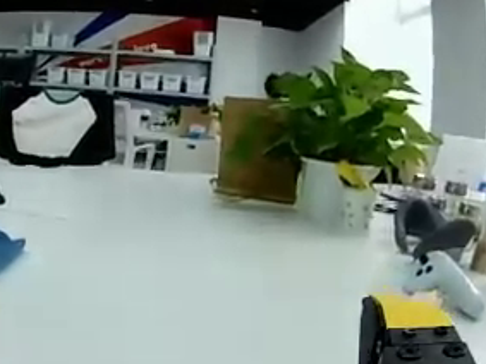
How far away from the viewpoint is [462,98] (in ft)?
7.092

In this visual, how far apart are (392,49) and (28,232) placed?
3.449 m

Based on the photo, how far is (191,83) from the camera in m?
5.025

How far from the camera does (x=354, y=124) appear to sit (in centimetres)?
67.8

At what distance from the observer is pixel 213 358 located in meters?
0.277

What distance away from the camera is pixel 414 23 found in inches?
107.17

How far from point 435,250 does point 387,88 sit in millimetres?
313

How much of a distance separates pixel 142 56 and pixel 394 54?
11.369 ft

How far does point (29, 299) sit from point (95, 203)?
0.398 meters

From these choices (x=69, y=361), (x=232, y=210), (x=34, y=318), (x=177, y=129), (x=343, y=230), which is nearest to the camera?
(x=69, y=361)

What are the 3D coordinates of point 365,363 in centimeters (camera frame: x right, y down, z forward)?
(4.0, 5.7, 9.9)

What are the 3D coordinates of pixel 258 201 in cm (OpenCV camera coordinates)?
(3.9, 4.9, 90.0)

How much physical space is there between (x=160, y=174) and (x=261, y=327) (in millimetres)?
860

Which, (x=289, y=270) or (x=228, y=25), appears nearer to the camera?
(x=289, y=270)

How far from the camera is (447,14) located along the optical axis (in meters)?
2.212

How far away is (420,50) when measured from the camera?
2691 millimetres

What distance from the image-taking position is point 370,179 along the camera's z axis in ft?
2.299

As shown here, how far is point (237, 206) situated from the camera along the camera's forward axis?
0.813 meters

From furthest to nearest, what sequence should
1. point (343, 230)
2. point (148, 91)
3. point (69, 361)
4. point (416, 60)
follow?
point (148, 91) > point (416, 60) > point (343, 230) > point (69, 361)

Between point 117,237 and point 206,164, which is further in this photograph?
point 206,164

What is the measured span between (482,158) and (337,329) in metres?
0.945

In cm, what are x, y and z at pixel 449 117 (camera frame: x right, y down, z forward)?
(153.1, -40.6, 231.8)

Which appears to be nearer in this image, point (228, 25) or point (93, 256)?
point (93, 256)
